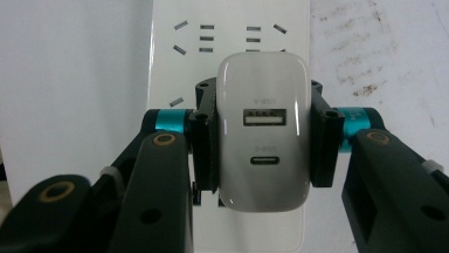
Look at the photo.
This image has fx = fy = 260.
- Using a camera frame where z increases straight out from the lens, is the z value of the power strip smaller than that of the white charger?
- No
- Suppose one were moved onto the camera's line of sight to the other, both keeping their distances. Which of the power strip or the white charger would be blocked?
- The power strip
